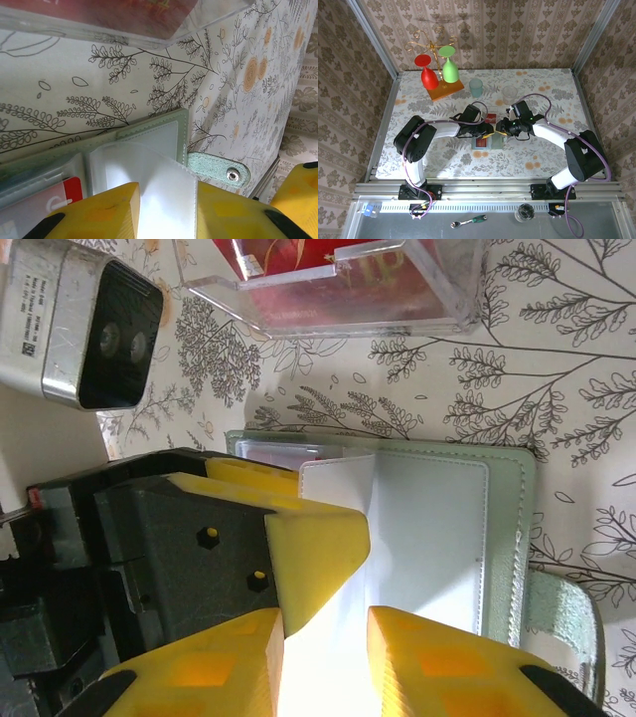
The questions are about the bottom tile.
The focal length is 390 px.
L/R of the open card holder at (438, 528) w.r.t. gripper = right
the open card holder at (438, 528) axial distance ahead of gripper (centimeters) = 6
